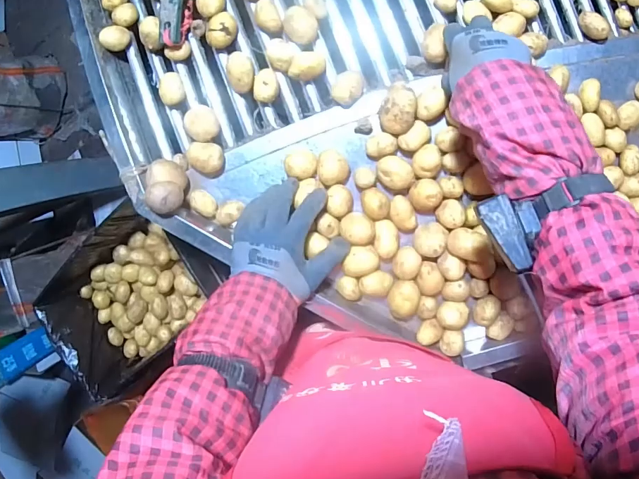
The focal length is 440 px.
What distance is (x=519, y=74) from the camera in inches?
13.59

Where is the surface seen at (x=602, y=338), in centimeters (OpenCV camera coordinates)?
(19.9, 6.5, 25.4)

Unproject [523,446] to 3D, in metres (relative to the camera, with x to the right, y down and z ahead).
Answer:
(0.113, 0.112, 0.201)

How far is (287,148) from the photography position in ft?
1.830

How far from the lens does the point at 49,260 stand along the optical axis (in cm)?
108.2

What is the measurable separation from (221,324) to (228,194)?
0.675ft

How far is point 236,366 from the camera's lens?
414mm

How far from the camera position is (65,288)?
84.3cm

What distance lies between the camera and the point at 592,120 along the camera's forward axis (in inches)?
18.36

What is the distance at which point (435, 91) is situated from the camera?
486 mm

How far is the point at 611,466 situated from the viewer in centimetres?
19.1

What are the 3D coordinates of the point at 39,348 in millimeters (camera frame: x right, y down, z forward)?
(-647, 219, 819)

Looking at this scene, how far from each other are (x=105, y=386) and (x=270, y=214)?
608 millimetres

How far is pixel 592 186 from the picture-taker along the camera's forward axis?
12.36 inches

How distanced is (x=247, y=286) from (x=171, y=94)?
279mm
